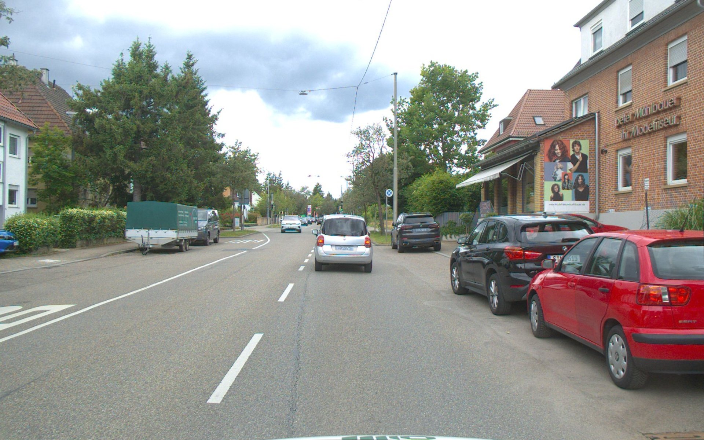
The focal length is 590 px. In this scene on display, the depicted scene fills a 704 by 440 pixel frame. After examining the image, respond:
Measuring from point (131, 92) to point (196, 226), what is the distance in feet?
56.4

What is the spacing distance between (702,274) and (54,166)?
4102 centimetres

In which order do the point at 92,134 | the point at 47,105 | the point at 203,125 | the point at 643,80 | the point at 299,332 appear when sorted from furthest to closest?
the point at 203,125 → the point at 47,105 → the point at 92,134 → the point at 643,80 → the point at 299,332

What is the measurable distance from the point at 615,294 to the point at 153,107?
45.8 metres

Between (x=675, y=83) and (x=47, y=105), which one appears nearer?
(x=675, y=83)

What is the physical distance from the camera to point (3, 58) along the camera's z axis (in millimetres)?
12396

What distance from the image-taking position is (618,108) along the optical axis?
24.1 meters

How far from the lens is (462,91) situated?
155 ft

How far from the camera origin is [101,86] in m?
40.3

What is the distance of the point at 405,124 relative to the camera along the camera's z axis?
49102mm

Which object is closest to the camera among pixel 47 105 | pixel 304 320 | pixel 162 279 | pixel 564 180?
pixel 304 320

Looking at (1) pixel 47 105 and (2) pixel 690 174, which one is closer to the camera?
(2) pixel 690 174

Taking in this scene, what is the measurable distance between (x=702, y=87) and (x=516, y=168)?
11.9 meters

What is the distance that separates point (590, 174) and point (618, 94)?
3.49 meters

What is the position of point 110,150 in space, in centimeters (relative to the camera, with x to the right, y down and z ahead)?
(-1629, -411, 3898)

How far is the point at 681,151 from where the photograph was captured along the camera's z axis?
2158cm

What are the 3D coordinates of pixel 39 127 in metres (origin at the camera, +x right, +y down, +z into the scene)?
(-19.44, -5.19, 36.10)

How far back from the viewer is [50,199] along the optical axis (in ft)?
142

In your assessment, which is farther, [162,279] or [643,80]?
[643,80]

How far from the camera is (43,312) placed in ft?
30.8

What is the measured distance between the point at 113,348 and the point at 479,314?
18.3ft

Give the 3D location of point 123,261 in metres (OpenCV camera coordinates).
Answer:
(-8.00, 1.46, 20.23)

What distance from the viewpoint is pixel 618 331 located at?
572cm
